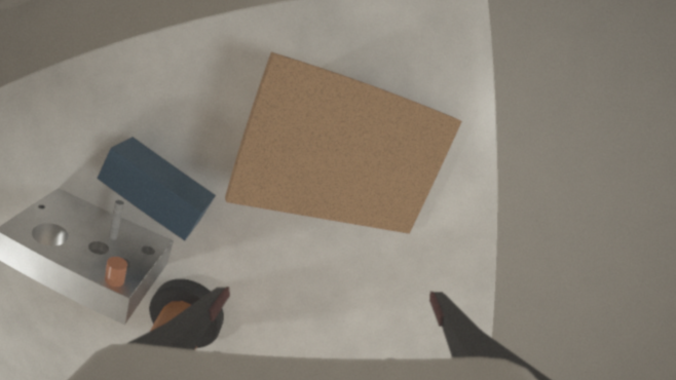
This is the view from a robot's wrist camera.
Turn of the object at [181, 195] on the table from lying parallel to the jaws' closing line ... 37 deg
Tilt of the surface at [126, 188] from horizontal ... 0 deg
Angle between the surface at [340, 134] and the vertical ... 67 deg
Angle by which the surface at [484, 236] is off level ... 0 deg
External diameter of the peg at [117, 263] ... 1.9 centimetres
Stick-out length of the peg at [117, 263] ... 1.9 centimetres
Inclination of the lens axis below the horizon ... 71 deg
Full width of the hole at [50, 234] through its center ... 3.9 centimetres
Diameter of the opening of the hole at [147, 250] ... 1.6 centimetres
